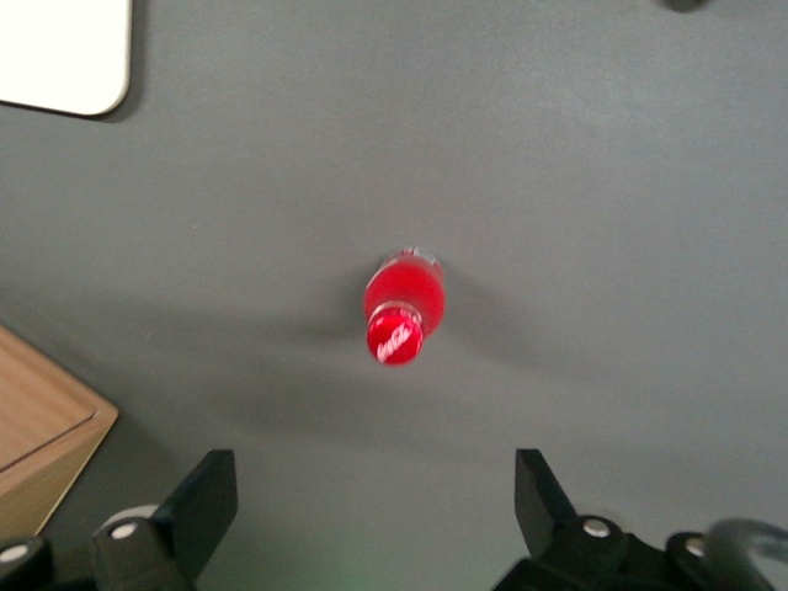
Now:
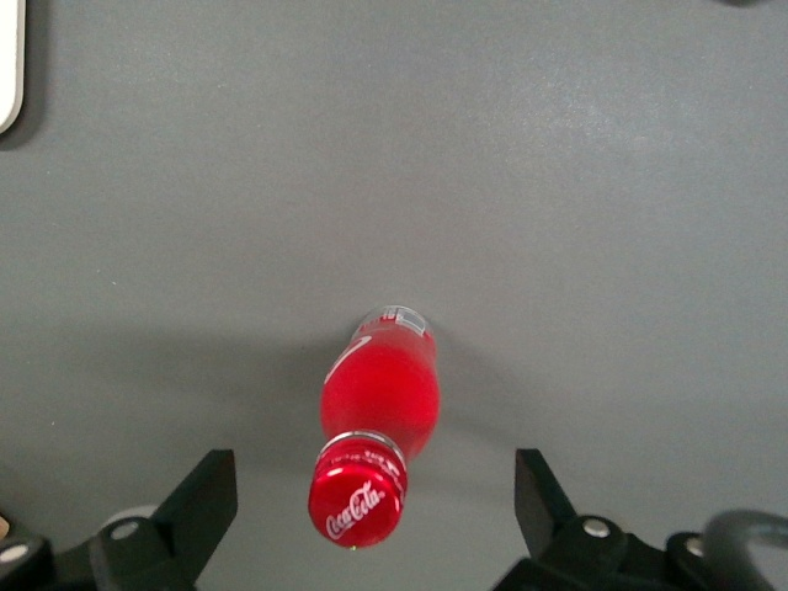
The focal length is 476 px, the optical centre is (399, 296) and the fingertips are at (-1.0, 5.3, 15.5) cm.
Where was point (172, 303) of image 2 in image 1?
[240, 243]
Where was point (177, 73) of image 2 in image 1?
[245, 62]
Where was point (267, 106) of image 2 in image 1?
[315, 89]
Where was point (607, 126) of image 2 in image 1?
[578, 106]
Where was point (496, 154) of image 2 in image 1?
[492, 128]
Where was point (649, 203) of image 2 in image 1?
[611, 169]
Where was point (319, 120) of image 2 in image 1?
[355, 100]
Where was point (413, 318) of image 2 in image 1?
[426, 253]
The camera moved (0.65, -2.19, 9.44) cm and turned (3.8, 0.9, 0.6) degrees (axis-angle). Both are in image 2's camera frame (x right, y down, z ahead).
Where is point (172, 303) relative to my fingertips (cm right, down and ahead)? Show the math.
Match in image 1: (240, 243)
Lens distortion: small
With the camera's turn undone = (240, 243) rotated by (-3.8, -0.9, -0.6) degrees = (232, 276)
Disparity in x = 232 - 172 = 60 px
Pixels from centre = 232 - 399 = -167 px
Depth = (focal length × move right - pixels from centre × move ahead) / disparity = (476 × 0.65 - (-167) × 9.44) / 60 = (309.4 - (-1576.48)) / 60 = 1885.88 / 60 = 31.4 cm
Right of the camera = (x - centre x) × depth / focal length = (172 - 399) × 31.4 / 476 = -15.0 cm
Down from the camera = (y - centre y) × depth / focal length = (303 - 296) × 31.4 / 476 = 0.5 cm
Offset = (right, down, depth) - fingertips = (-15.0, 0.5, 31.4) - (-1.0, 5.3, 15.5) = (-14.0, -4.8, 15.9) cm
Between the fingers? no
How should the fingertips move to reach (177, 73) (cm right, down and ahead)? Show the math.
Match in image 1: (245, 62)
Lens distortion: small
With the camera's turn undone = (245, 62) rotated by (-3.8, -0.9, -0.6) degrees = (239, 101)
Disparity in x = 239 - 177 = 62 px
Pixels from centre = 239 - 399 = -160 px
Depth = (focal length × move right - pixels from centre × move ahead) / disparity = (476 × 0.65 - (-160) × 9.44) / 62 = (309.4 - (-1510.4)) / 62 = 1819.8 / 62 = 29.4 cm
Right of the camera ≈ -13.9 cm
Down from the camera ≈ -13.9 cm
Offset = (right, down, depth) - fingertips = (-13.9, -13.9, 29.4) - (-1.0, 5.3, 15.5) = (-12.9, -19.2, 13.9) cm
Between the fingers? no
